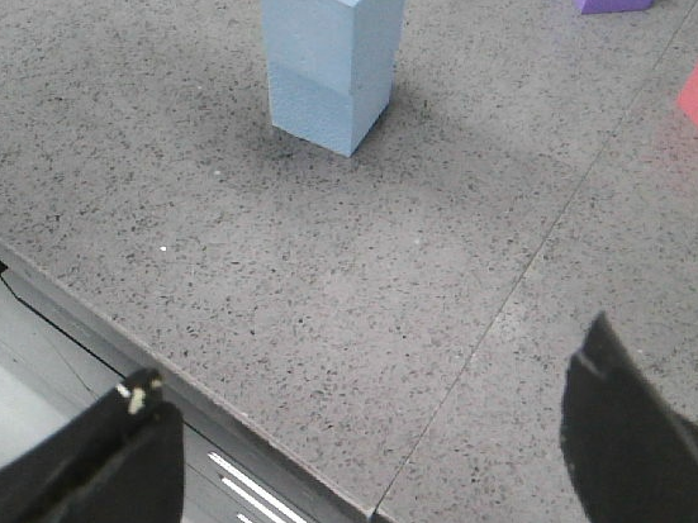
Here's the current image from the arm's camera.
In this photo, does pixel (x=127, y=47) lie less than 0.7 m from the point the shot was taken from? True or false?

true

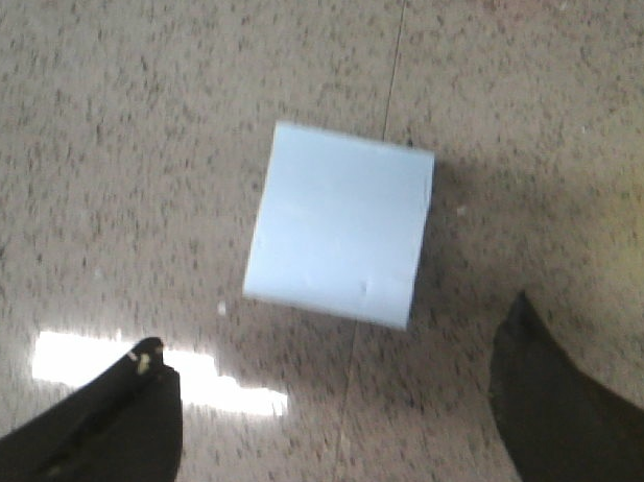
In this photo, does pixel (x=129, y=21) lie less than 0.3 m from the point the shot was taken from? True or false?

true

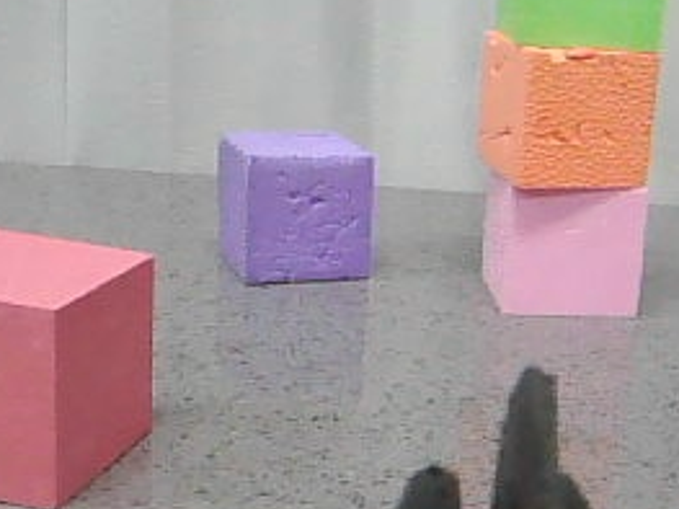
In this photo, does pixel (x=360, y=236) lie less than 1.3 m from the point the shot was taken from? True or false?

true

